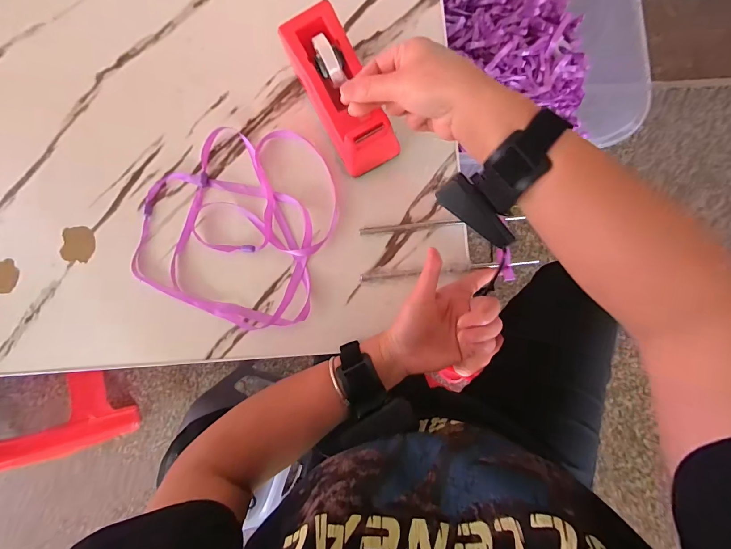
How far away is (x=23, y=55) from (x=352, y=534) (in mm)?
670

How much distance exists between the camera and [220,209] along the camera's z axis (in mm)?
406

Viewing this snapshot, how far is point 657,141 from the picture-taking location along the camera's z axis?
1.082 metres

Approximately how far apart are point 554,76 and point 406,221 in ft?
1.502

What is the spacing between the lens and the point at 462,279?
359 mm

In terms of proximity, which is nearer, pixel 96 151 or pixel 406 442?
pixel 406 442

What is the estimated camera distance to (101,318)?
43.8 cm

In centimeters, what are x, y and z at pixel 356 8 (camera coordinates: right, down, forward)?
(-1.0, -31.1, 41.2)

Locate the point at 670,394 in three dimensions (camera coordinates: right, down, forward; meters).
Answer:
(0.184, 0.073, 0.213)

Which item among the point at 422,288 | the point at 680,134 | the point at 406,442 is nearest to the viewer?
the point at 406,442

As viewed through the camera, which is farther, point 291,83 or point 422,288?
point 291,83

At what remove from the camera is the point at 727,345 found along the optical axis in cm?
19.4

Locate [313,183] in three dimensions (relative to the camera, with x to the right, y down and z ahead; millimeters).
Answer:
(-58, -102, 394)

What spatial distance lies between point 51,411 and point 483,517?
4.998ft

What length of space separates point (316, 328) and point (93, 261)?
0.286 m

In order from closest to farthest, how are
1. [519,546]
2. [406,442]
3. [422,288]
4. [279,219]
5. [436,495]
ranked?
1. [519,546]
2. [436,495]
3. [406,442]
4. [422,288]
5. [279,219]

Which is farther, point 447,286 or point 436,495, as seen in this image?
point 447,286

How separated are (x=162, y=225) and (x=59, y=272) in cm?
13.9

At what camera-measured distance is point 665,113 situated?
1123 mm

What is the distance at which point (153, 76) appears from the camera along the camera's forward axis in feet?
1.377

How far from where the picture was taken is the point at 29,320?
1.377ft

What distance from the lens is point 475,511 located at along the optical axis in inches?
8.51

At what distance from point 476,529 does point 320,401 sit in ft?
0.558
